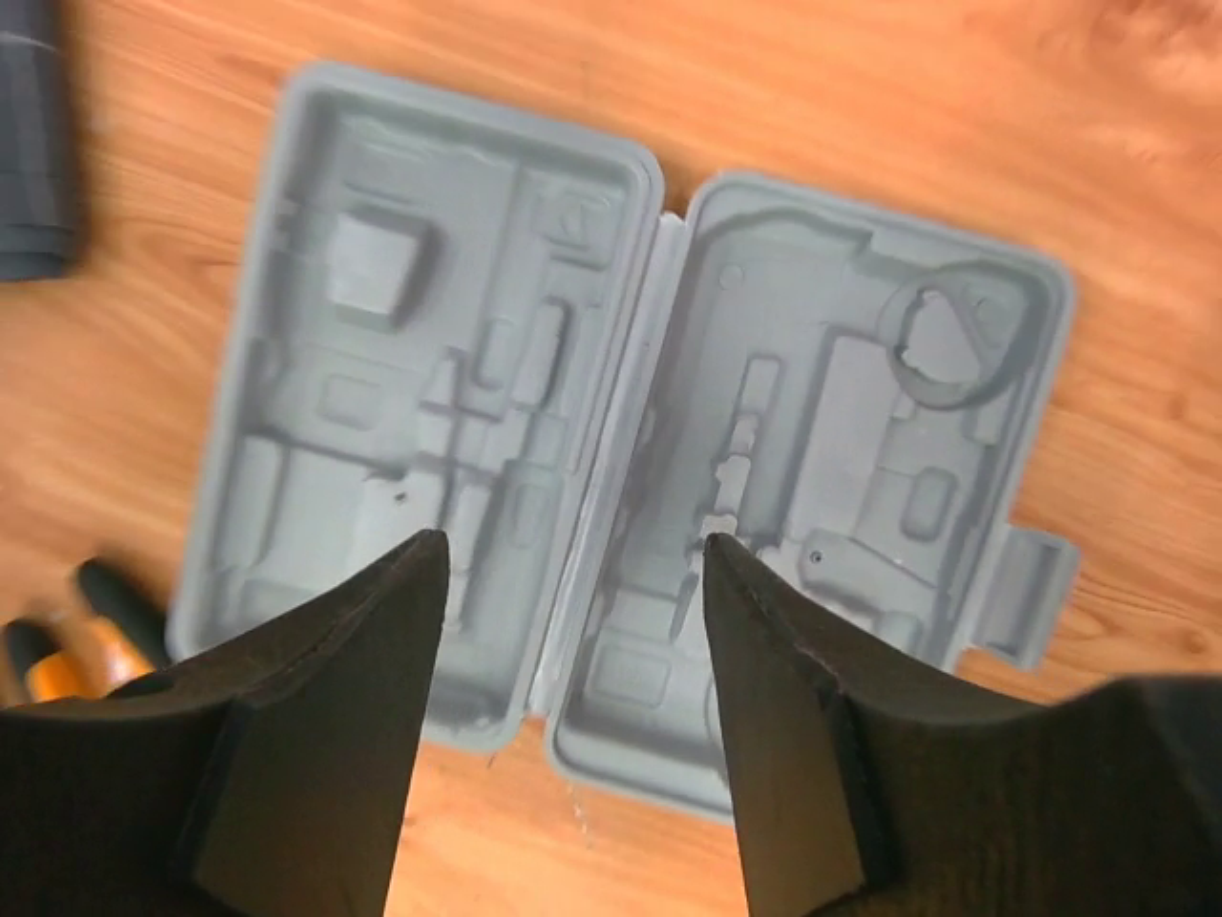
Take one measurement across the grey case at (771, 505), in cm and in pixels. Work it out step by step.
Real size ≈ 26.4 cm
Endpoints: (227, 358), (1067, 586)
Size in the image = √((1067 − 227)² + (586 − 358)²) = 870 px
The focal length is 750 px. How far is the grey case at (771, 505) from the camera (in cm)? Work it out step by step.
Depth = focal length × real size ÷ size in the image = 750 × 26.4 ÷ 870 = 22.8 cm
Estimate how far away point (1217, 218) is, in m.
0.241
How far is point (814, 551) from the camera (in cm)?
24.5
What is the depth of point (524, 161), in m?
0.239
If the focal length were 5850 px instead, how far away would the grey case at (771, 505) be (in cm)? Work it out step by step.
Depth = focal length × real size ÷ size in the image = 5850 × 26.4 ÷ 870 = 177.5 cm
